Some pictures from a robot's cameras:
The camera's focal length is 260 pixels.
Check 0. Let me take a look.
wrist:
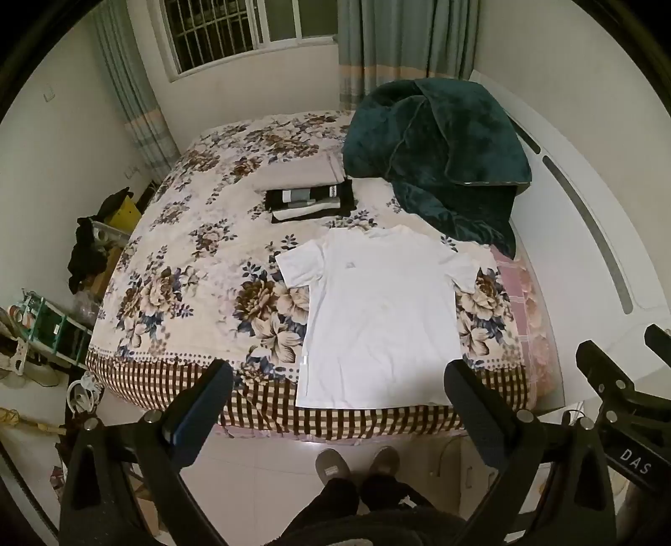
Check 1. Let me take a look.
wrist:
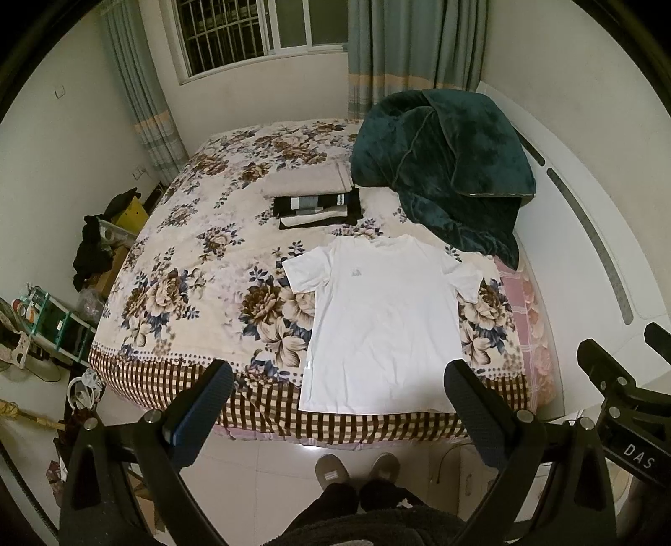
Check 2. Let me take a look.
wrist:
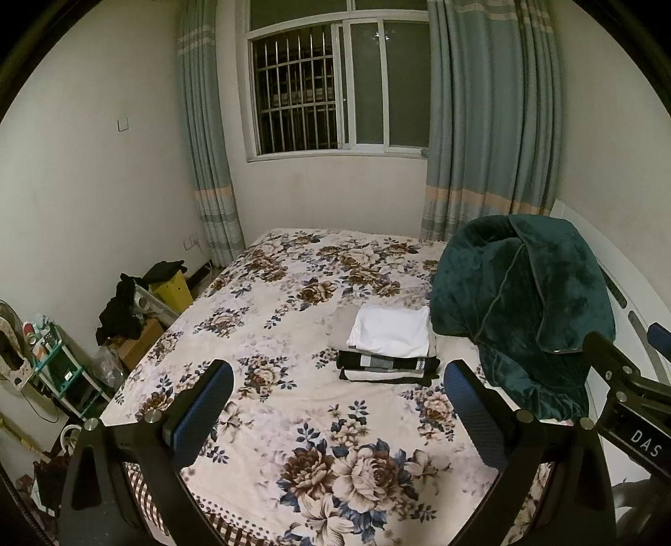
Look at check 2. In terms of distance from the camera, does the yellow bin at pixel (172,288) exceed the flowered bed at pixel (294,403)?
yes
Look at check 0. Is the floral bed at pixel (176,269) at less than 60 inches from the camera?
yes
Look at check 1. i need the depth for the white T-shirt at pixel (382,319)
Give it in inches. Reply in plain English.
The white T-shirt at pixel (382,319) sits 27.8 inches from the camera.
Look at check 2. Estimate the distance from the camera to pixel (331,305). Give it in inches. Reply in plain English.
Judging by eye, pixel (331,305) is 41.0 inches from the camera.
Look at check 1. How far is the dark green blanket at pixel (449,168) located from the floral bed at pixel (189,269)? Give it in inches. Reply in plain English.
distance from the dark green blanket at pixel (449,168) to the floral bed at pixel (189,269) is roughly 42.5 inches
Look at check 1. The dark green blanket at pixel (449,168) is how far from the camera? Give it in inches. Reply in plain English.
The depth at the dark green blanket at pixel (449,168) is 34.6 inches.
